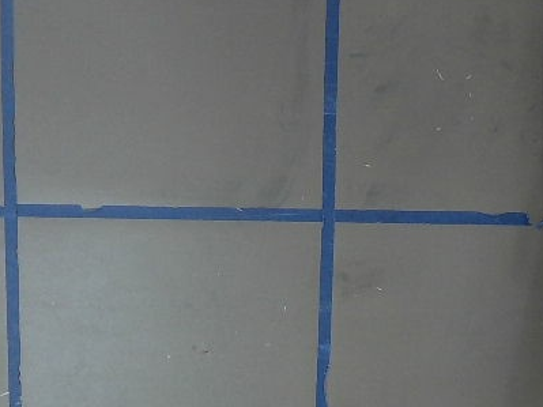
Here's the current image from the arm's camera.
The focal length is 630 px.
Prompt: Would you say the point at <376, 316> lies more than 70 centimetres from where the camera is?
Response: No.

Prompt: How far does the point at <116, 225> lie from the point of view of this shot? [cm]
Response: I'd say 48.8 centimetres.

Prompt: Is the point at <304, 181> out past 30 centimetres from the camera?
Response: Yes.

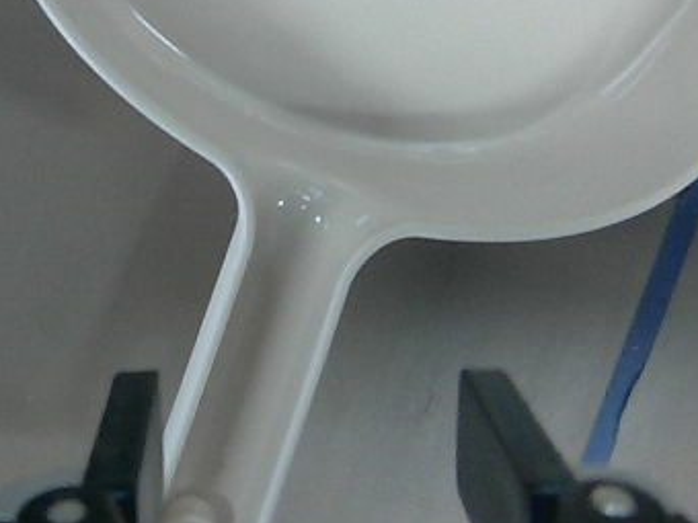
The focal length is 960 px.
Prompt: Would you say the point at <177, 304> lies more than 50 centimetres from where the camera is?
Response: No.

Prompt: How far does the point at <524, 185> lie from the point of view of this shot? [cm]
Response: I'd say 26.4 centimetres.

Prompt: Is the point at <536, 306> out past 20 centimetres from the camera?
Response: Yes.

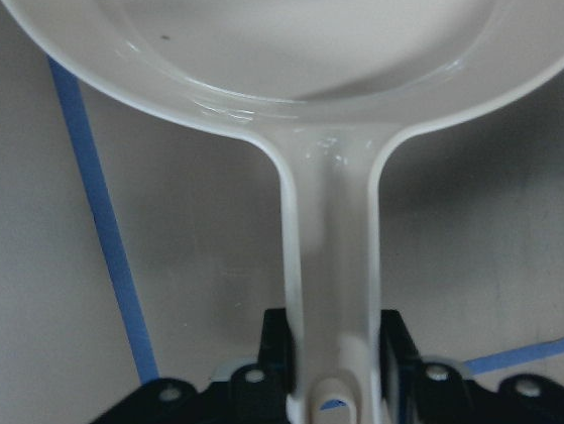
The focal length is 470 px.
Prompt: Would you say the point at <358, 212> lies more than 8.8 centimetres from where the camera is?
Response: Yes.

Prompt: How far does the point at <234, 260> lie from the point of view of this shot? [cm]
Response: I'd say 23.8 centimetres.

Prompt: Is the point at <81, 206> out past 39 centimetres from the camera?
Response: No.

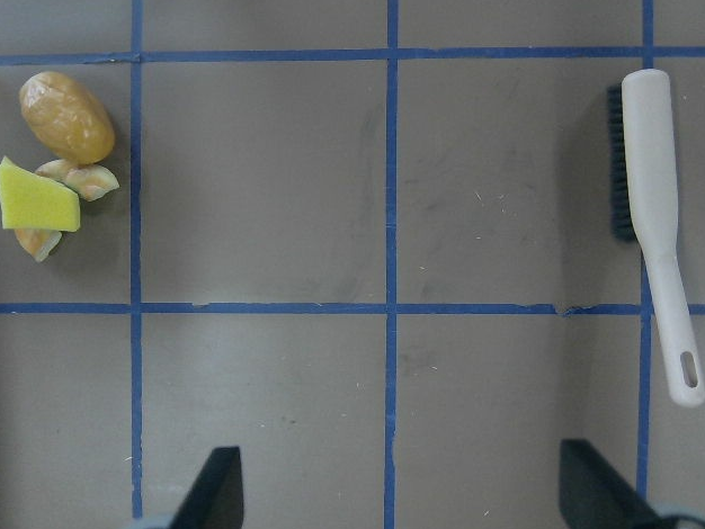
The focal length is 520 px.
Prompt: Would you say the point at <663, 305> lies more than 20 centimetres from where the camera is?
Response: Yes.

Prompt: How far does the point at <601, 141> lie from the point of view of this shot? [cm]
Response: I'd say 48.2 centimetres.

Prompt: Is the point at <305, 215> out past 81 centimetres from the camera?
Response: No.

